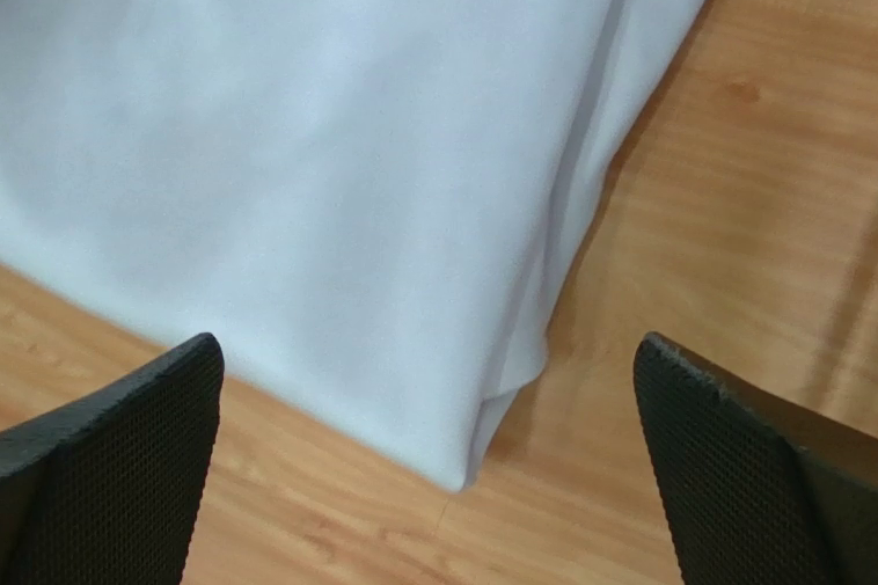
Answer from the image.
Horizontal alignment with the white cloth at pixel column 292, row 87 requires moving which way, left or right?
Left, I think.
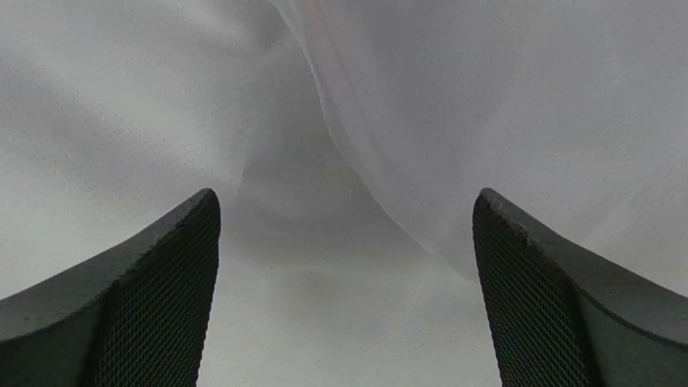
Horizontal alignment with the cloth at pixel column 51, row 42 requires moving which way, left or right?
Left, I think.
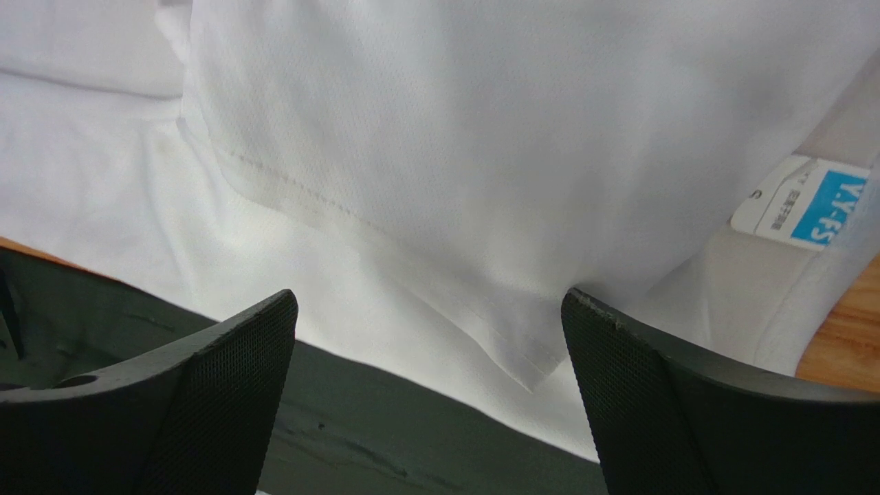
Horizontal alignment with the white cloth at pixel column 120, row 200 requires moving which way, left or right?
Left, I think.
